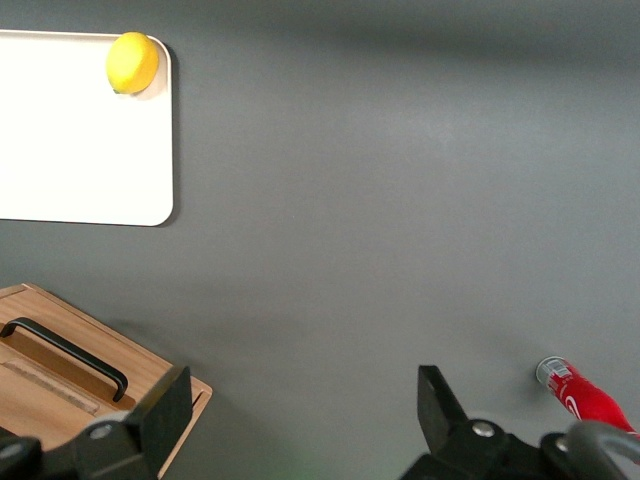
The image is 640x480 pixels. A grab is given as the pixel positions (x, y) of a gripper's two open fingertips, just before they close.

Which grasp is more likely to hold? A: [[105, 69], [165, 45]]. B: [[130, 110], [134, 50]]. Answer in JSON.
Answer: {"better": "A", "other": "finger_hits_object"}

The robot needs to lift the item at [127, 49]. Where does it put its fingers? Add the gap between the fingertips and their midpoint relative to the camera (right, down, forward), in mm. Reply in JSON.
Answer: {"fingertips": [[138, 101], [150, 34]], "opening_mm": 89, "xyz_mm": [-246, -235, 520]}

